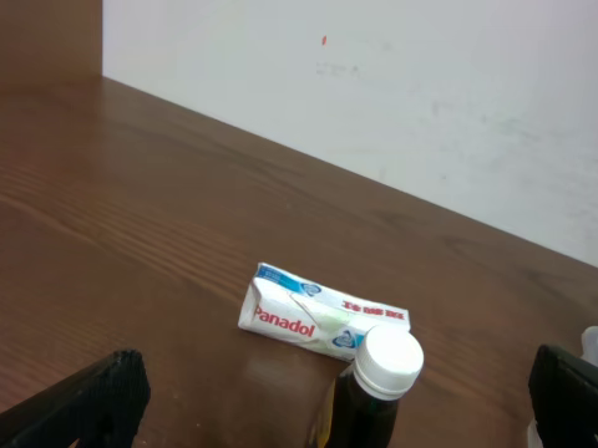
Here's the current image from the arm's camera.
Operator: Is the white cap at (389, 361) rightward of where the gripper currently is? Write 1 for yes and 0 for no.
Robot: 1
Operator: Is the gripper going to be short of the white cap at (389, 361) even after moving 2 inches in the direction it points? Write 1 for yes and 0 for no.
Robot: 1
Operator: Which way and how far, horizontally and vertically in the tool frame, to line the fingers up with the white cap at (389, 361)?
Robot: right: 1.1 inches, then down: 2.5 inches
